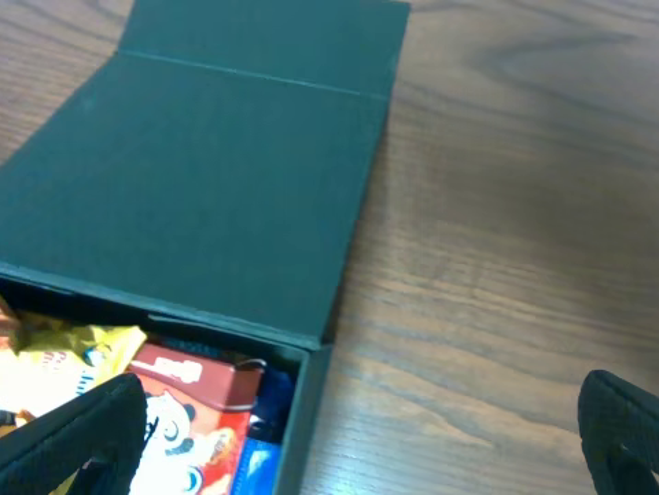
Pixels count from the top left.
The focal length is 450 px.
### Tell me the distance from the viewpoint to the spot at pixel (166, 417).
23.0 centimeters.

### Estimate how far from the lens the spot at pixel (223, 415) is.
23.1 centimeters.

### What's the as-the-crow-flies distance from the spot at pixel (223, 415) to the spot at pixel (511, 198)?
21.5 centimeters.

### Determine the distance from the spot at pixel (166, 417) to the spot at pixel (113, 233).
9.7 centimeters.

### depth from camera for the spot at pixel (512, 200)
28.2 centimeters.

### Estimate the distance from the camera to the spot at pixel (113, 233).
23.2 centimeters.

